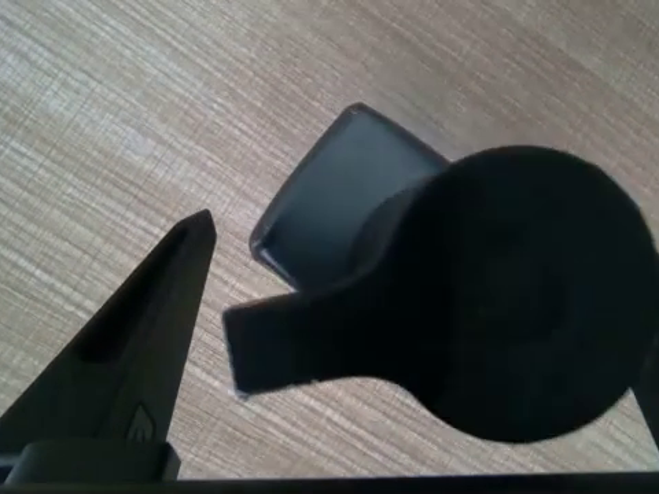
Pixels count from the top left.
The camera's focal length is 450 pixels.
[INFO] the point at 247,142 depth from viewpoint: 183 mm
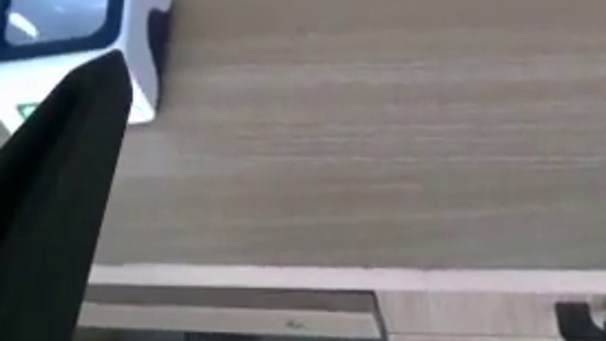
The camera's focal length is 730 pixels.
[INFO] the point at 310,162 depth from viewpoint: 428 mm
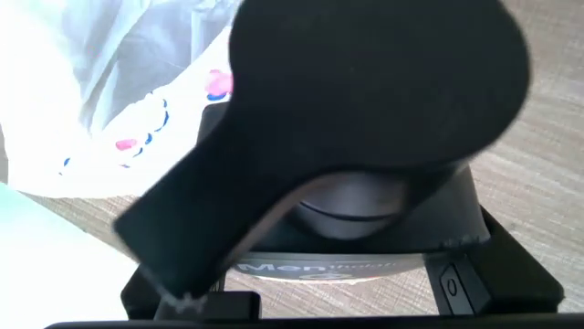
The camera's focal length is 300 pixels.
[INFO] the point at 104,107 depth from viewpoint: 275 mm
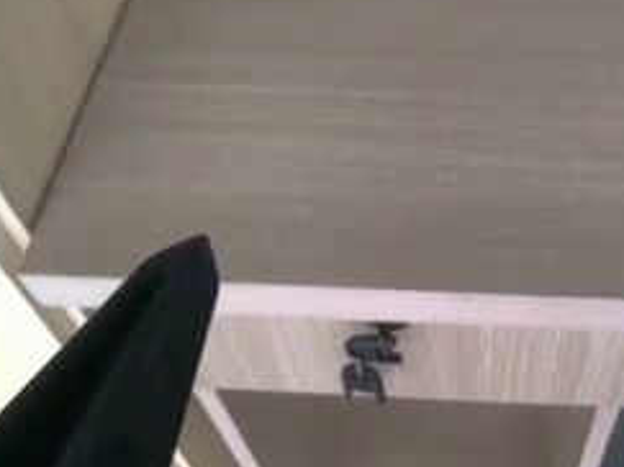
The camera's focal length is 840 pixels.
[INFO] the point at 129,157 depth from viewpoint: 466 mm
